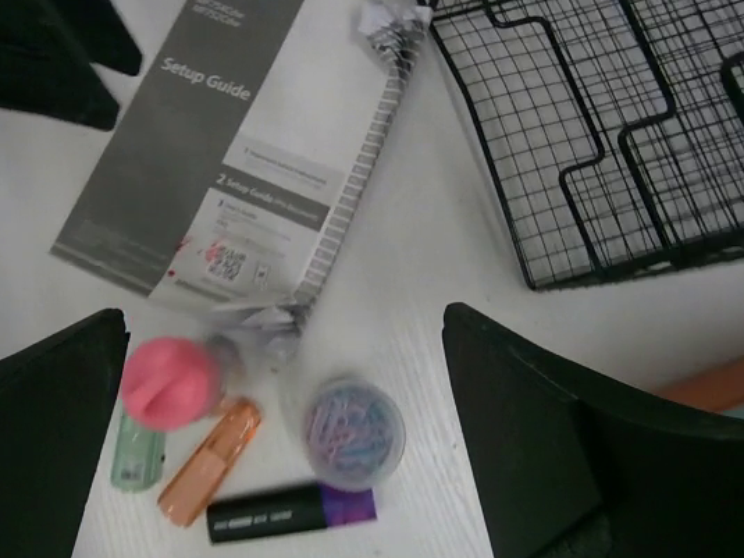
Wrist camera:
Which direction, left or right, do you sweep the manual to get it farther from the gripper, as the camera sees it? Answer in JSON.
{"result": "left"}
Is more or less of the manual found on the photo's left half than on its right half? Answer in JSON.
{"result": "more"}
